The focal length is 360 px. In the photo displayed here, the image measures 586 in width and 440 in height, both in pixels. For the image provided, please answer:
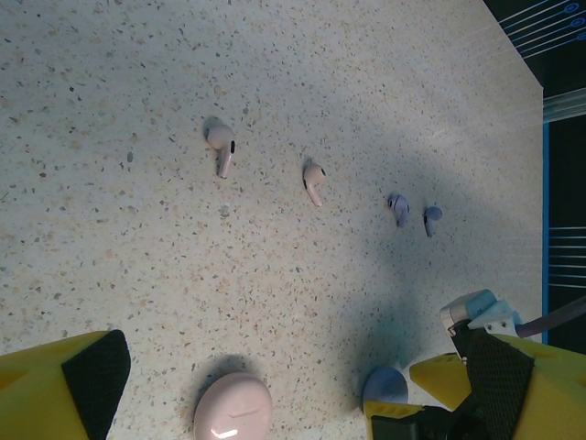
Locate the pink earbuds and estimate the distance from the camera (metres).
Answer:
[313,181], 0.270 metres

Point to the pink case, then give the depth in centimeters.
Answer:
[233,407], 20.5 centimeters

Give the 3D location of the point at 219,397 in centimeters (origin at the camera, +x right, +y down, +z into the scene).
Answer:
(-4.2, 10.1, 20.2)

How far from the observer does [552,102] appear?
28.47 inches

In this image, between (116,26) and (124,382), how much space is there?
0.606 feet

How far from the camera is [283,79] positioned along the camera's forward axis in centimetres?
26.6

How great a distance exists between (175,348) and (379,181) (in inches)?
8.97

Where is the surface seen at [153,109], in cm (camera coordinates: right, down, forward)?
(-8.0, -6.3, 20.2)

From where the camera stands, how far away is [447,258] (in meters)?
0.412

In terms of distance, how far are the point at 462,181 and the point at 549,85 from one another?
1.444 feet

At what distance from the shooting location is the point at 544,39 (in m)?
0.590

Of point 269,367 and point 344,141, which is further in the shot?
point 344,141

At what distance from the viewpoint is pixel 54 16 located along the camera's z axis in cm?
17.3

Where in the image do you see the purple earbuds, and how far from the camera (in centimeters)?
(398,207), 33.8 centimeters

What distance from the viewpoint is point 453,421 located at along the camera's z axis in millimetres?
222

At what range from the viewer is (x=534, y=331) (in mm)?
233

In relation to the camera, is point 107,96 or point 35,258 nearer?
point 35,258

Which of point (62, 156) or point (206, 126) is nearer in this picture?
point (62, 156)

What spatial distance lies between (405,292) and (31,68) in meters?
0.332

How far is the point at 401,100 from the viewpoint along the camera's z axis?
1.212 ft
